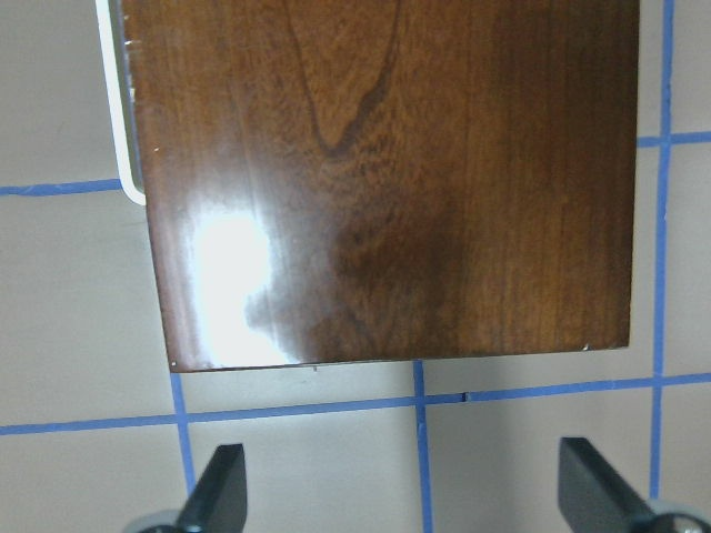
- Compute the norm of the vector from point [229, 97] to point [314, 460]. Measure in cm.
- about 39.3 cm
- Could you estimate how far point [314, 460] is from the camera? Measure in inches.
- about 20.9 in
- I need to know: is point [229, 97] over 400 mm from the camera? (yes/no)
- no
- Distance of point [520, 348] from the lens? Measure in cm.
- about 28.9 cm
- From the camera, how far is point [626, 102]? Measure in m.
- about 0.266 m
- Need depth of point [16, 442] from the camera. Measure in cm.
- about 52.3 cm
